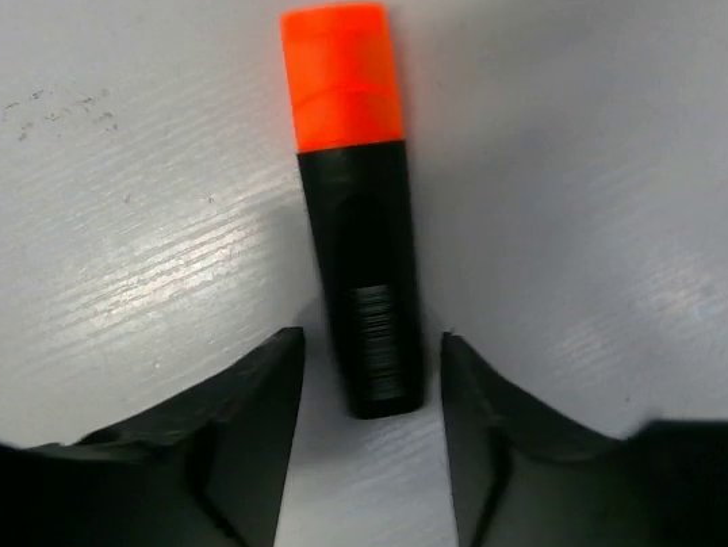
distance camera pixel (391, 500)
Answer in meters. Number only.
0.161

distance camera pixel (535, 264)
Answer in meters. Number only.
0.148

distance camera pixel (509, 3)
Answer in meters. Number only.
0.136

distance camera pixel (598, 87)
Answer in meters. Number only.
0.140

